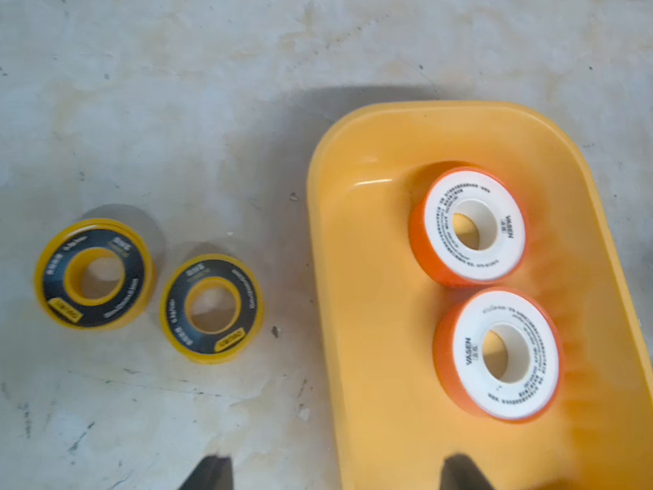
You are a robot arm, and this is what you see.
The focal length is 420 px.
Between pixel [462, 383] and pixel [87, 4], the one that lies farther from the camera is pixel [87, 4].
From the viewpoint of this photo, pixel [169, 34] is 0.287 m away.
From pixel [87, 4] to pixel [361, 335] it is 0.271 m.
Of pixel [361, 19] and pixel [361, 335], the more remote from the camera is pixel [361, 19].
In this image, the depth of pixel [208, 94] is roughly 0.280 m.
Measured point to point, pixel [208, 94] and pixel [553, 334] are 0.257 m apart.
